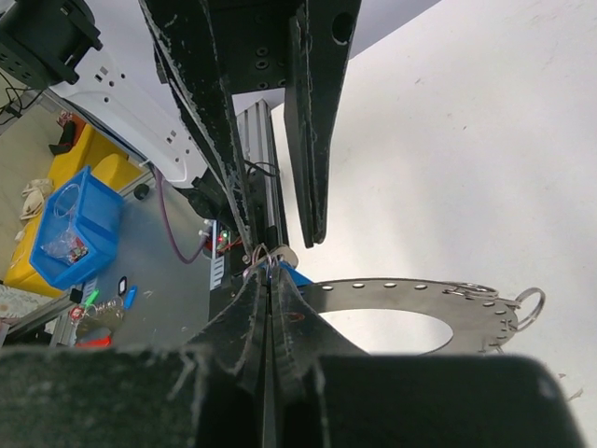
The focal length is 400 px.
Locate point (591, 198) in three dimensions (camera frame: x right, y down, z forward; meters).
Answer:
(0.278, -0.024, 0.397)

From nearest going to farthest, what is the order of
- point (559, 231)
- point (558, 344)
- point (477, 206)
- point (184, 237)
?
point (558, 344) → point (559, 231) → point (477, 206) → point (184, 237)

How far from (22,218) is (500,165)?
9.958 ft

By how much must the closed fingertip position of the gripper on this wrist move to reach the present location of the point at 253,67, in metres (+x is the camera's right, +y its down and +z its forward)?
(-0.005, -0.072, -0.013)

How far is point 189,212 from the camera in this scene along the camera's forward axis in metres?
0.768

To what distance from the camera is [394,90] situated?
632mm

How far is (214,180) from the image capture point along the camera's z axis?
0.601 m

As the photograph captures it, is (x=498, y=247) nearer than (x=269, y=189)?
Yes

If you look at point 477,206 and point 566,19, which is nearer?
point 477,206

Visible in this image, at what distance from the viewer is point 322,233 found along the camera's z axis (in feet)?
0.536

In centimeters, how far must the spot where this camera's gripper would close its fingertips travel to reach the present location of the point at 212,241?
54.9

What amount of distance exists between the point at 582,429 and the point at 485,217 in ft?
0.683

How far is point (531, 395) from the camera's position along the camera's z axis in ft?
0.105

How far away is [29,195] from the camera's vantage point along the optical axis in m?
2.707

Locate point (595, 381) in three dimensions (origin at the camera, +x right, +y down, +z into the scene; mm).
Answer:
(231, 123, 325)

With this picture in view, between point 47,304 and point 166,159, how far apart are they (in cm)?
61.3

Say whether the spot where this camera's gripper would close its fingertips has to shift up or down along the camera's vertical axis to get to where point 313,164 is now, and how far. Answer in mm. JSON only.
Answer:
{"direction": "up", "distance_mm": 41}

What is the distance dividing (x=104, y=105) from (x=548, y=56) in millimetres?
536

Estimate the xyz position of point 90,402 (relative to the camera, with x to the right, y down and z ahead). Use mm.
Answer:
(-16, 14, 30)

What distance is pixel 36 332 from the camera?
876mm

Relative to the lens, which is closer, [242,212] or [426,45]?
[242,212]

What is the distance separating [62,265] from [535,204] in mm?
876

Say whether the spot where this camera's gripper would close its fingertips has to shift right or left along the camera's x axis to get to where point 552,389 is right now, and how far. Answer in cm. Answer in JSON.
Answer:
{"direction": "right", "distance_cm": 3.1}

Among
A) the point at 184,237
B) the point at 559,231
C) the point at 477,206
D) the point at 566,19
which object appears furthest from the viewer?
the point at 184,237

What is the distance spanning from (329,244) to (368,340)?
145 millimetres

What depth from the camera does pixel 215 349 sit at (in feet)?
0.245

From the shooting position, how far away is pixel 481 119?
515mm
